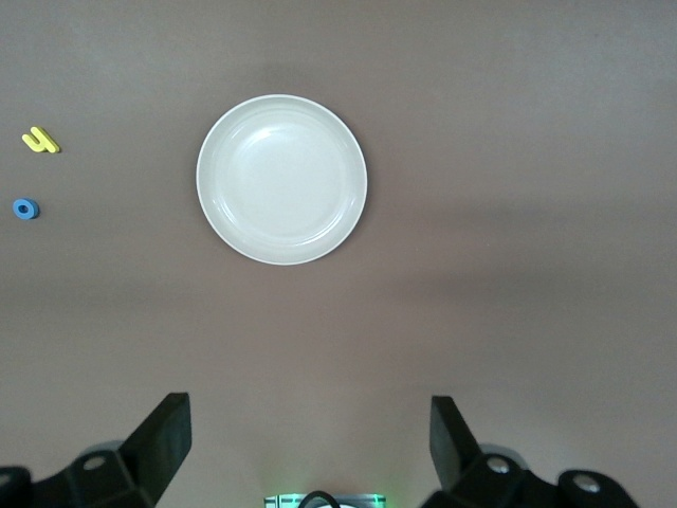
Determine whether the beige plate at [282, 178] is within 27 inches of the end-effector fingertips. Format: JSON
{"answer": true}
